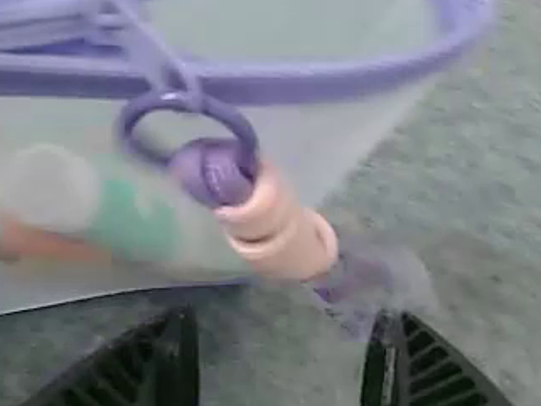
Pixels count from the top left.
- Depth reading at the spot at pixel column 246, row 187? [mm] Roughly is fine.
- Close to 122 mm.
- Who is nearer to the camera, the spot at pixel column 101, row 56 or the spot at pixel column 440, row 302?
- The spot at pixel column 101, row 56, it seems.
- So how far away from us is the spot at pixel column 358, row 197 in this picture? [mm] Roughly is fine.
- Its depth is about 369 mm.
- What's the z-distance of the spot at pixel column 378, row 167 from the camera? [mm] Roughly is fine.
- Its depth is about 384 mm.
